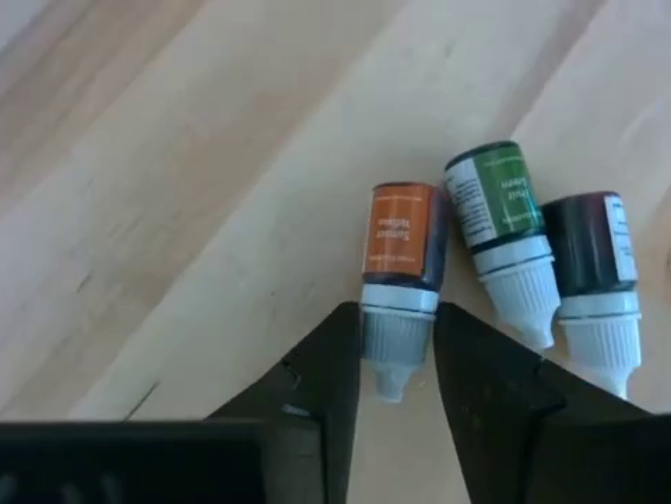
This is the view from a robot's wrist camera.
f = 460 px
If the image is turned a quarter turn clockwise, does the orange label near (400, 203) end up higher or lower than the white cap near (522, 286)? Answer in JSON.
Answer:
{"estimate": "higher"}
With the photo rotated by two full turns, is the orange label near (400, 203) to the right or left of the white cap near (522, 286)? Answer in JSON.
Answer:
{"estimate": "left"}
If y grows downward from the top of the photo, does the orange label near (400, 203) have a bigger y than the white cap near (522, 286)? Answer in JSON.
Answer:
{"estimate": "no"}
